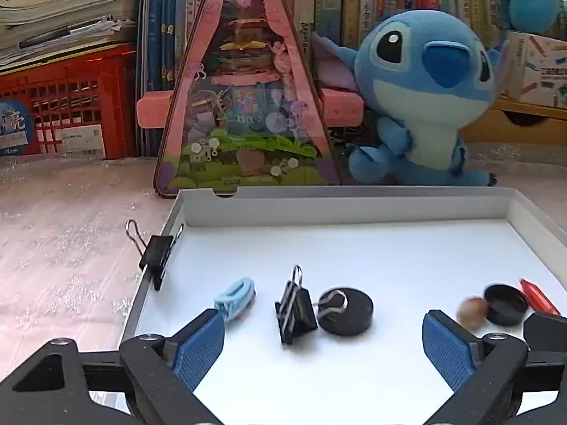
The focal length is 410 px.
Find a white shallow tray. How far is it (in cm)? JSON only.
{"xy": [420, 249], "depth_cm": 31.6}
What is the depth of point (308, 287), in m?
0.269
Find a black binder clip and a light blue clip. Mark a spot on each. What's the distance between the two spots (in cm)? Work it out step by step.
Black binder clip: pixel (296, 318), depth ≈ 22.0 cm
Light blue clip: pixel (233, 301), depth ≈ 23.0 cm
Difference across the image ≈ 3.8 cm
Depth difference = 23.0 - 22.0 = 1.0 cm
Distance = √(difference across the image² + depth difference²) = √(3.8² + 1.0²) = 3.9 cm
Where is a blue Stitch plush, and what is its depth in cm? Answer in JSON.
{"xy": [424, 69], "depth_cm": 34.8}
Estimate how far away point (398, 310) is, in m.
0.254
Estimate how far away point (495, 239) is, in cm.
33.5
